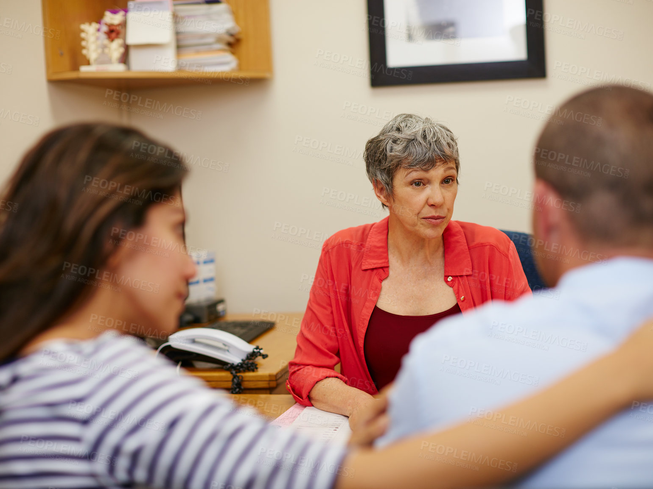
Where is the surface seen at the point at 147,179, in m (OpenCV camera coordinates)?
(-0.23, -0.08, 0.71)

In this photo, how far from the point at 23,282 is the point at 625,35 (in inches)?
96.0

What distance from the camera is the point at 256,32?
2477 mm

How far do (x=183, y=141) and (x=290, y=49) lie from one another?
66 centimetres

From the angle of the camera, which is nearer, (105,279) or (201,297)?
(105,279)

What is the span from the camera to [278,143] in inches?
101

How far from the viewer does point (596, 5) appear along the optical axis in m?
2.30

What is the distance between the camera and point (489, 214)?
244 centimetres

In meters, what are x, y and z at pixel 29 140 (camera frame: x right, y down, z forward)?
(-1.06, -0.37, 2.01)

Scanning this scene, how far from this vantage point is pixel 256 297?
8.75 feet

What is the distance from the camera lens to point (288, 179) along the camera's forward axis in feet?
8.46

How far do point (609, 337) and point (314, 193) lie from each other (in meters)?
2.03

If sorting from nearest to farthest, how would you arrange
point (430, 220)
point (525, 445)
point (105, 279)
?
1. point (525, 445)
2. point (105, 279)
3. point (430, 220)

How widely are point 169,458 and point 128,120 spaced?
94.0 inches

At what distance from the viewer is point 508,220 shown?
2.44 metres

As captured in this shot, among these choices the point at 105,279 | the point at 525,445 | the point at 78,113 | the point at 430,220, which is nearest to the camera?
the point at 525,445

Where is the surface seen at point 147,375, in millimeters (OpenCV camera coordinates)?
(-196, 143, 614)

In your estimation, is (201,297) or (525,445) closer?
(525,445)

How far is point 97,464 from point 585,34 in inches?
95.1

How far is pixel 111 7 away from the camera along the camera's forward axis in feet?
8.39

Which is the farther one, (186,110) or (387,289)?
(186,110)

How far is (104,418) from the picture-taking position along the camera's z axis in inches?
23.0

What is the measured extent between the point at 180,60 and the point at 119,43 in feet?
0.79
